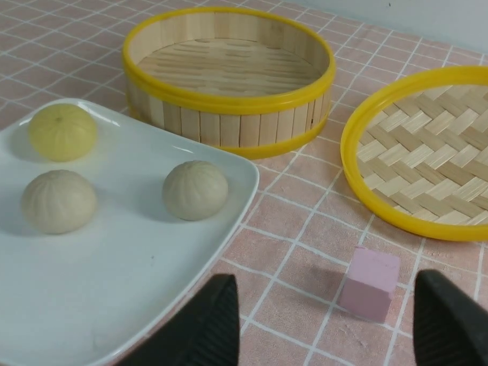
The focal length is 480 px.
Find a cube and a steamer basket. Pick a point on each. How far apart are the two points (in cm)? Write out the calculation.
Cube: at (372, 275), depth ≈ 33.4 cm
Steamer basket: at (230, 67), depth ≈ 56.8 cm
Offset across the image ≈ 24.1 cm
Depth offset = 56.8 - 33.4 = 23.4 cm
Distance = √(offset across the image² + depth offset²) = √(24.1² + 23.4²) = 33.6 cm
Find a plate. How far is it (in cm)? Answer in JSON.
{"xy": [63, 295], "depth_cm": 33.3}
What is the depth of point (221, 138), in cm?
46.0
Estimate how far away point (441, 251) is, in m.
0.41
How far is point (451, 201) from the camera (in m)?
0.44
